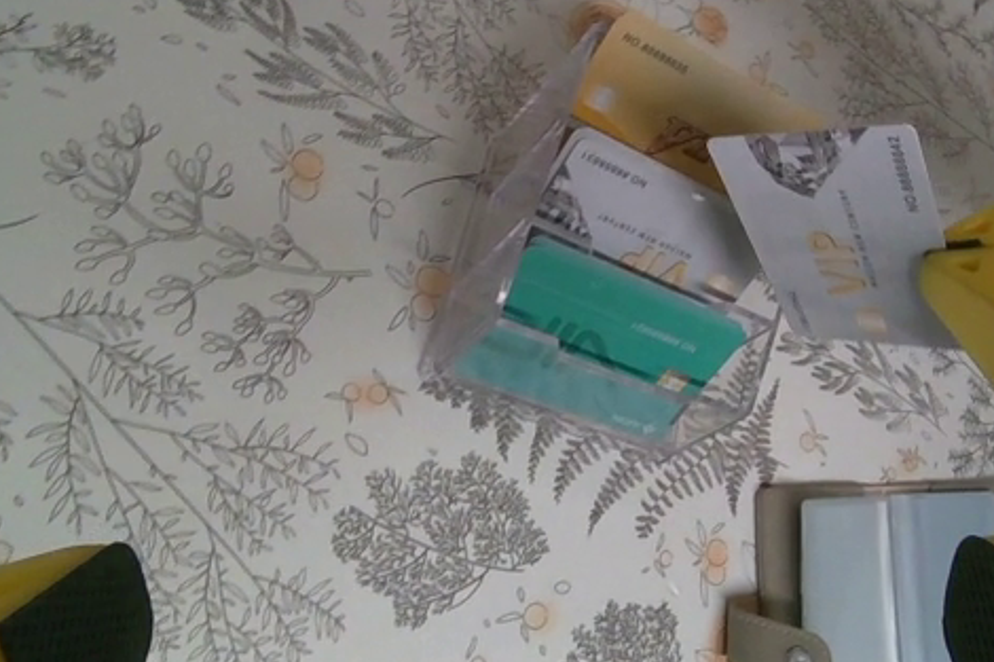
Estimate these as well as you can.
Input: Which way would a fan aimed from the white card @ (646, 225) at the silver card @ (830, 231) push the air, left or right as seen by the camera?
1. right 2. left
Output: 1
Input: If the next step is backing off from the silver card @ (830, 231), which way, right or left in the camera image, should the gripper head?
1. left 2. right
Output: 1
